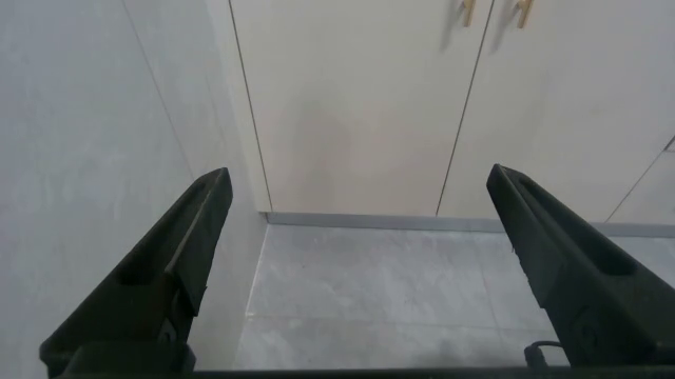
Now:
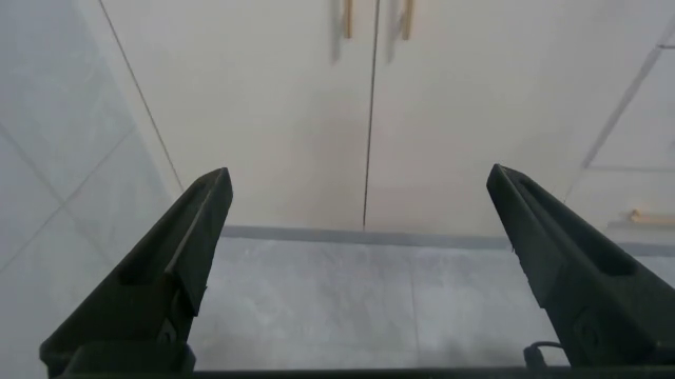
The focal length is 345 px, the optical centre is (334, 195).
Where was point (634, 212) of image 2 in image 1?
out of view
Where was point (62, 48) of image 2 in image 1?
[196, 32]
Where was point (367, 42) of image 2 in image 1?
[479, 30]
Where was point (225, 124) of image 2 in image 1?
[324, 110]
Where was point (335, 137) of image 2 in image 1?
[429, 123]
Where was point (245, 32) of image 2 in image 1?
[364, 19]
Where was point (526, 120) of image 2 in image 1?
[613, 106]
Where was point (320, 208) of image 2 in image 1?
[398, 194]
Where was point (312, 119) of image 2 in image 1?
[411, 105]
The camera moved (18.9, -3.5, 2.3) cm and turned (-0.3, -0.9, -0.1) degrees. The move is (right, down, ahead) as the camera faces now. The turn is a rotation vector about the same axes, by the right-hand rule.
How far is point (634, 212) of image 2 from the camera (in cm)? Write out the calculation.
Same point in image 1: out of view, so can't triangulate
Depth by eye ≈ 71.9 cm
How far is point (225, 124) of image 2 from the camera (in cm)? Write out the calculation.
Same point in image 1: (324, 110)
Lens distortion: small
Without the rotation = (324, 110) rotated by (0.3, 0.9, 0.1) degrees = (330, 108)
Parallax in x = 330 - 225 = 105 px
Pixels from centre = 330 - 334 = -4 px
Depth = (focal length * move right - pixels from centre * move ahead) / parallax = (345 * 18.9 - (-4) * 2.3) / 105 = (6520.5 - (-9.2)) / 105 = 6529.7 / 105 = 62.2 cm
